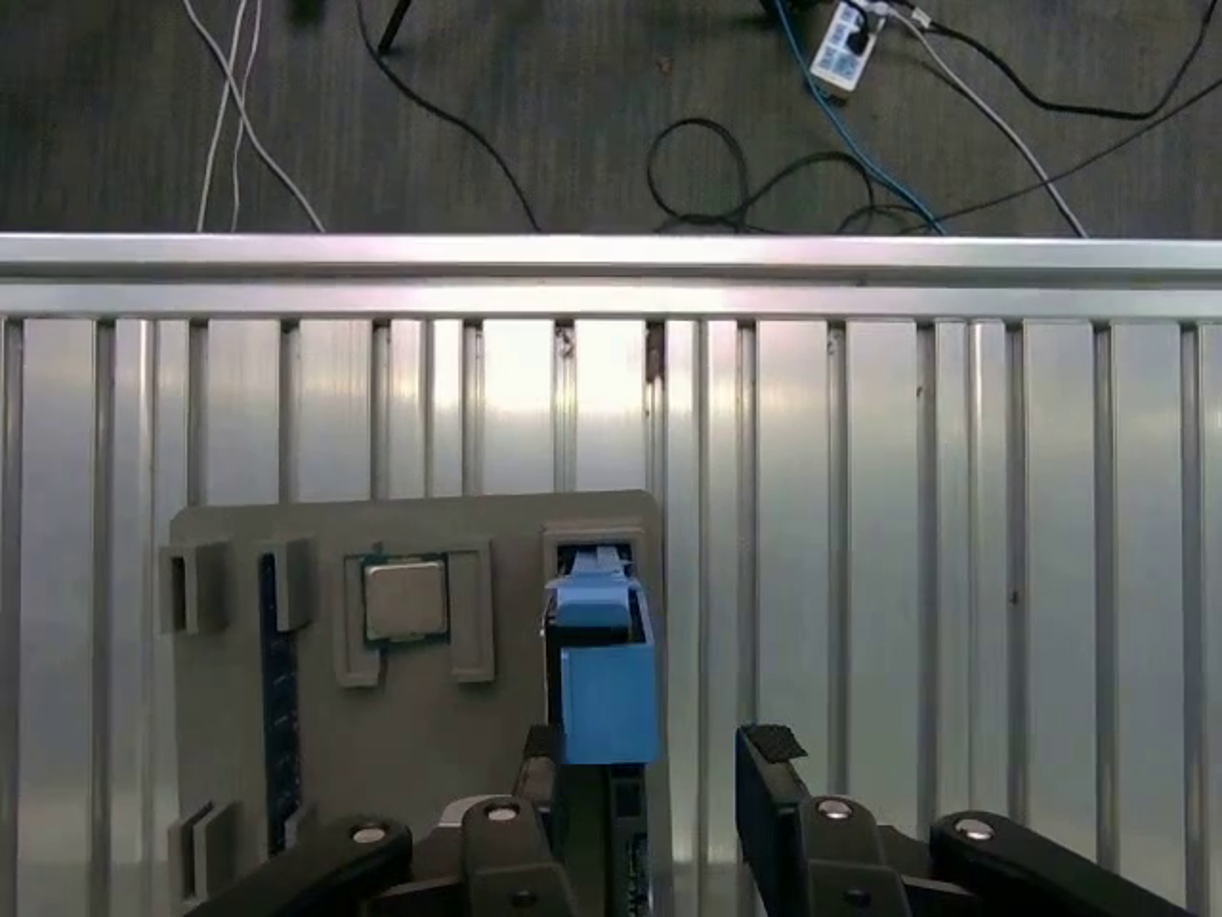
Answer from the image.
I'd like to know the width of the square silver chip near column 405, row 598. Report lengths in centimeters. 3.4 centimeters.
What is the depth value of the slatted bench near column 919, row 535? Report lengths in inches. 13.2 inches.
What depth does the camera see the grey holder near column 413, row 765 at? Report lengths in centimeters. 31.8 centimeters.
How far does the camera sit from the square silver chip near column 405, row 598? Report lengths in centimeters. 31.0 centimeters.
